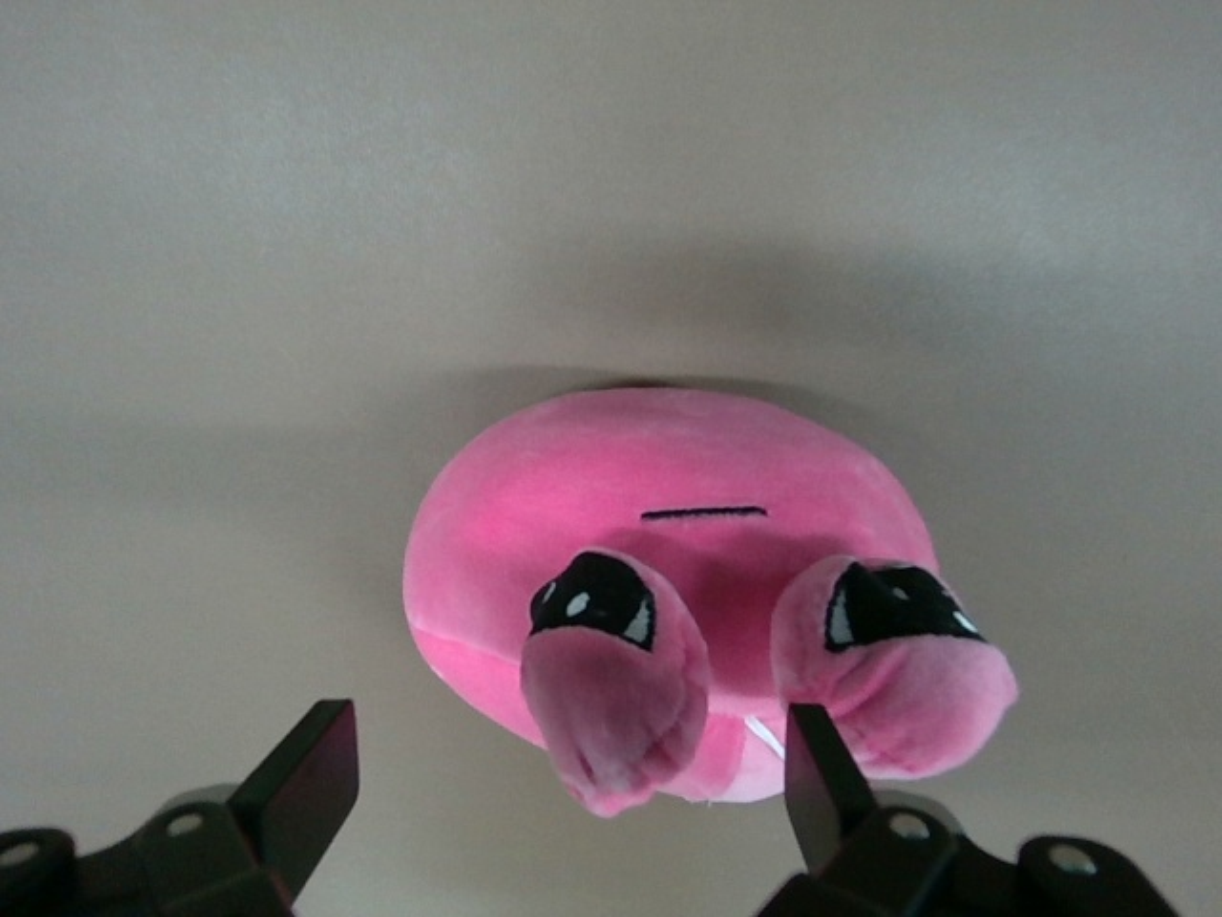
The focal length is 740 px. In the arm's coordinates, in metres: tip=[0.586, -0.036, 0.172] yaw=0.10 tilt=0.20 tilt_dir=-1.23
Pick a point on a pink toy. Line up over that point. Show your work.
Pink toy: at (655, 616)
Spot straight below the gripper: (570, 746)
Offset right in the image ~ 0.020 m
Offset up in the image ~ 0.027 m
Image right, in the arm's axes = (cos(yaw), sin(yaw)) = (cos(0.10), sin(0.10)) = (0.995, 0.100)
Image up, in the arm's axes = (-sin(yaw), cos(yaw)) = (-0.100, 0.995)
Move = offset right * image right + offset up * image up = 0.020 * (0.995, 0.100) + 0.027 * (-0.100, 0.995) = (0.017, 0.029) m
New position = tip + move = (0.586, -0.036) + (0.017, 0.029) = (0.603, -0.007) m
Length of the move = sqrt(0.017**2 + 0.029**2) = 0.034 m
Lined up before the move (within 0.02 m)? 0.034 >= 0.02, so no
